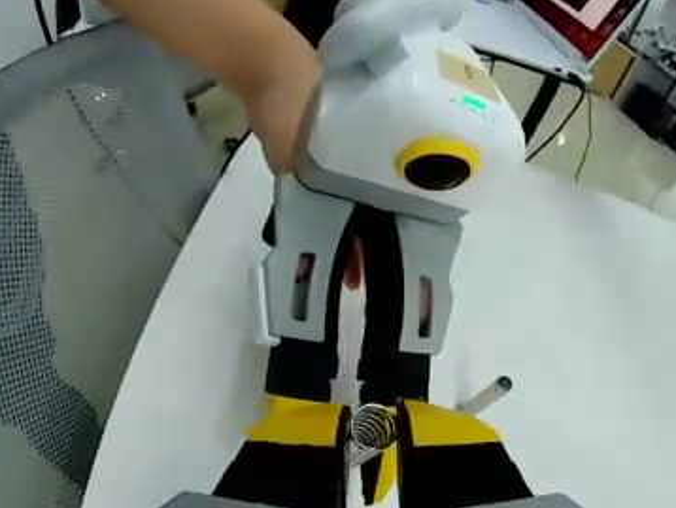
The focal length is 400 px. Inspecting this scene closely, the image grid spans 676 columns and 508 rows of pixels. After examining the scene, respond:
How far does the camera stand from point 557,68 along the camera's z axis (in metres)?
0.43

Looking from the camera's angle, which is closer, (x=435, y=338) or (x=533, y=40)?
(x=435, y=338)

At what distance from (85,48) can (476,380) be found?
36.9cm

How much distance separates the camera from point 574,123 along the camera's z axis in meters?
2.83

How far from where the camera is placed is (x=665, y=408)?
283 mm

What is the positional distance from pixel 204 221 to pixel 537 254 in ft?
1.11

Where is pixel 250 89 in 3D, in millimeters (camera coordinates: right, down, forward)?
(-46, -84, 191)

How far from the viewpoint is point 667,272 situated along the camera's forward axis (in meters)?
0.44

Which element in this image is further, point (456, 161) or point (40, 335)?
point (40, 335)

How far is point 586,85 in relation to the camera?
435 mm

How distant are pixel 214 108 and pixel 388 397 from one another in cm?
199.9

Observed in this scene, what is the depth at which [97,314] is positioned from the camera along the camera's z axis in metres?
0.24

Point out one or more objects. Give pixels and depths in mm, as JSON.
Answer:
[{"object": "spring", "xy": [365, 427], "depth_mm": 124}]

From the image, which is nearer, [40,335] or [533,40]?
[40,335]

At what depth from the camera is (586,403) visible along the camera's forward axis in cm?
28.0

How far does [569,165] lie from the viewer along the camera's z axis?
2.29 metres

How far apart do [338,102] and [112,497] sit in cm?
23.8

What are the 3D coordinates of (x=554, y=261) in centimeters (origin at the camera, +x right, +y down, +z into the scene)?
(23.7, 1.0, 39.4)
